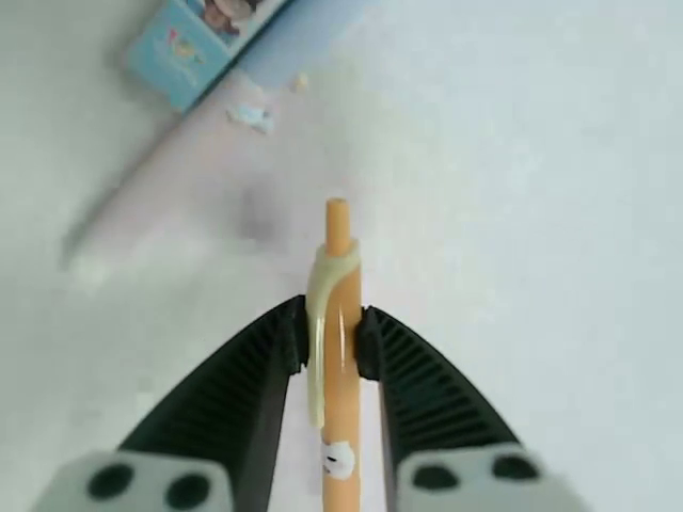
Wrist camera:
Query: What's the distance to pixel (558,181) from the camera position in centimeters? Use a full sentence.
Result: From the viewpoint of this photo, pixel (558,181) is 16.0 cm away.
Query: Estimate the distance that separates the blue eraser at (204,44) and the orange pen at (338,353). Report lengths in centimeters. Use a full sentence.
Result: From the blue eraser at (204,44) to the orange pen at (338,353) it is 8.2 cm.
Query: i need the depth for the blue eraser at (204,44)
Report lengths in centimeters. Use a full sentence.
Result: The distance between the camera and the blue eraser at (204,44) comes out to 10.8 cm.
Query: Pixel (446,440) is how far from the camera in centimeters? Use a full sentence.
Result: Pixel (446,440) lies at roughly 8.9 cm from the camera.
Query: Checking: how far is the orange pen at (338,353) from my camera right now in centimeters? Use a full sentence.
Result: The distance between the lens and the orange pen at (338,353) is 12.9 cm.
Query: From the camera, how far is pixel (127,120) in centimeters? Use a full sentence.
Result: The z-distance from the camera to pixel (127,120) is 13.2 cm.
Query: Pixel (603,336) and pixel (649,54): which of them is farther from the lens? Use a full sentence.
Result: Of pixel (603,336) and pixel (649,54), the one sitting further away is pixel (603,336).
